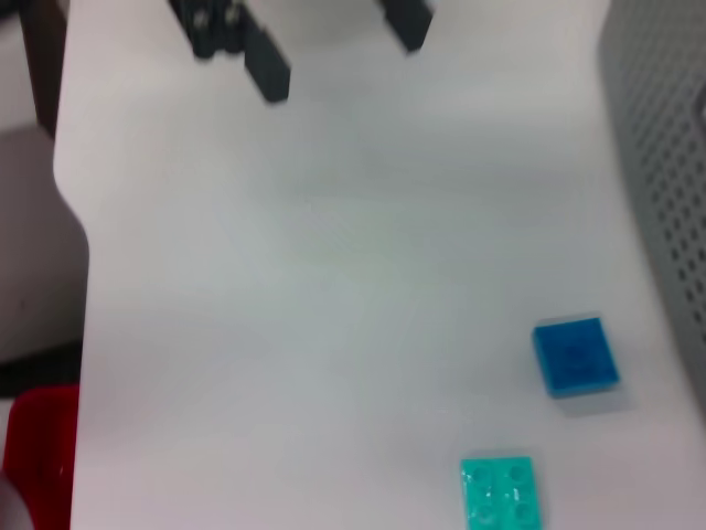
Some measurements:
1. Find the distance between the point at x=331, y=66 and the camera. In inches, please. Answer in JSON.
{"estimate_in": 16.1}
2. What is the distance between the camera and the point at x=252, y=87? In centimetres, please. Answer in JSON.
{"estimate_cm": 40.5}
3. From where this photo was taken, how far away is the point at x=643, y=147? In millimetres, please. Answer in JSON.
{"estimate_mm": 324}
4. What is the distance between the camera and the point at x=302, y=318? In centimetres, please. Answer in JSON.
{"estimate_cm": 33.9}
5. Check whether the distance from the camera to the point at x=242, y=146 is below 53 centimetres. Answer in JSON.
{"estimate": true}
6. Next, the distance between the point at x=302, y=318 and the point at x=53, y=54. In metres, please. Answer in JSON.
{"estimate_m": 0.649}
